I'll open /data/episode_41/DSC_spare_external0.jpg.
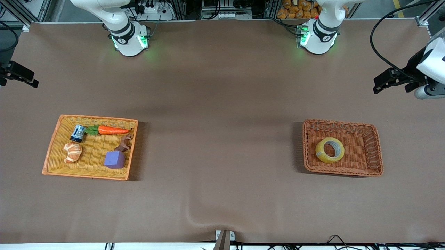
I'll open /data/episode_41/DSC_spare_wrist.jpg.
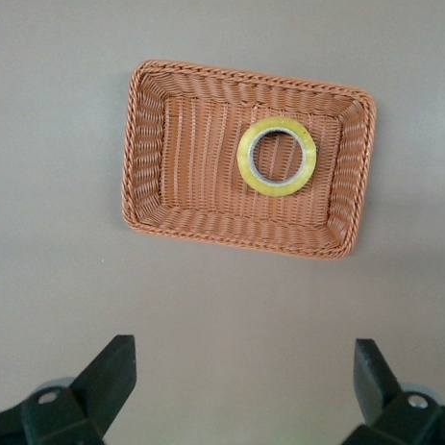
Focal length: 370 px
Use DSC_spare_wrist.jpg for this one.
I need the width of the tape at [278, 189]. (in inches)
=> 4.6 inches.
